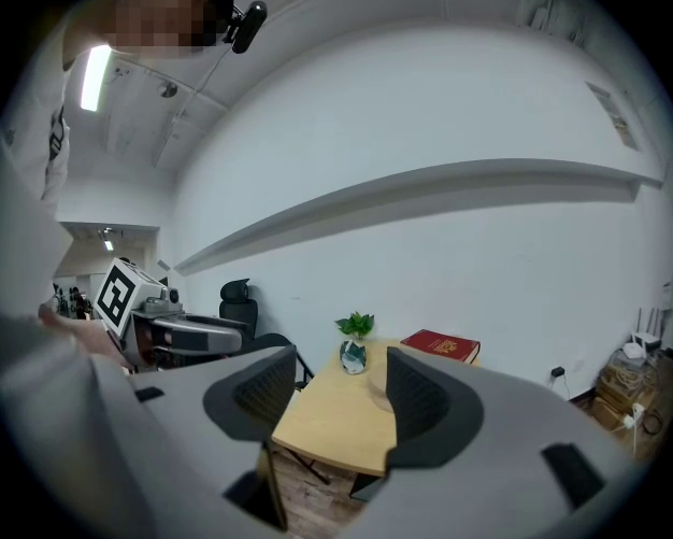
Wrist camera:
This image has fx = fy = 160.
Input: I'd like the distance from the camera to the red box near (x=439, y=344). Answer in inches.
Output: Roughly 22 in.
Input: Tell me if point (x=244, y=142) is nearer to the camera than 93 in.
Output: Yes.
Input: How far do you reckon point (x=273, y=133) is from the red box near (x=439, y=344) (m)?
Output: Roughly 1.53 m.
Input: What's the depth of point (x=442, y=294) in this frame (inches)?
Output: Roughly 27 in.
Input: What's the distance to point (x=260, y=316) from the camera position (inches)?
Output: Roughly 48 in.
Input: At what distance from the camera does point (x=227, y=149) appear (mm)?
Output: Roughly 1123 mm.
